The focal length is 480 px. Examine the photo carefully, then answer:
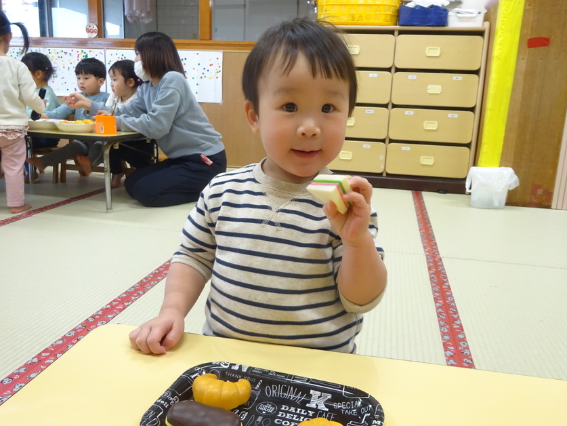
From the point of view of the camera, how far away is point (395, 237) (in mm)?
2266

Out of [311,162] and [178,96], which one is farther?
[178,96]

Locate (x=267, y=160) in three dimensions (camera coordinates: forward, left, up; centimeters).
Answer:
(68, 2, 7)

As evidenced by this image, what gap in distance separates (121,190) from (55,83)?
1.63 m

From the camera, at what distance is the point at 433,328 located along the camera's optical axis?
1.39 meters

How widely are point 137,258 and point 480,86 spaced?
2.57 metres

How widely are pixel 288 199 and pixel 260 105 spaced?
0.13 m

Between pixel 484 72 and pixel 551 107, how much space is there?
53cm

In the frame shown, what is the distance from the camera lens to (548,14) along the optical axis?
2804mm

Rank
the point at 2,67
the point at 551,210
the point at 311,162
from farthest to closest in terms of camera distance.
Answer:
the point at 551,210 → the point at 2,67 → the point at 311,162

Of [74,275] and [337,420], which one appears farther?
[74,275]

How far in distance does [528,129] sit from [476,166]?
15.5 inches

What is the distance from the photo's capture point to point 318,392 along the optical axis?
44cm

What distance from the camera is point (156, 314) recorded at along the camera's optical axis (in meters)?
1.38

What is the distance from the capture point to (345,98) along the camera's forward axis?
1.91 feet

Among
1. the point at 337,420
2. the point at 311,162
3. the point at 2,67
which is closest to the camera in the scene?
the point at 337,420

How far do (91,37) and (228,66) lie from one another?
1315mm

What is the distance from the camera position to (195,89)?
3.93 m

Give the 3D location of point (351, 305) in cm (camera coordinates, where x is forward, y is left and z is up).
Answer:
(60, -8, -12)

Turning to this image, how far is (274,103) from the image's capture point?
569 millimetres

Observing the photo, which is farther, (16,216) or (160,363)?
(16,216)

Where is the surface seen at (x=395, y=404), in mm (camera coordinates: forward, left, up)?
(423, -99, -168)

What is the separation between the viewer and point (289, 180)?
66cm
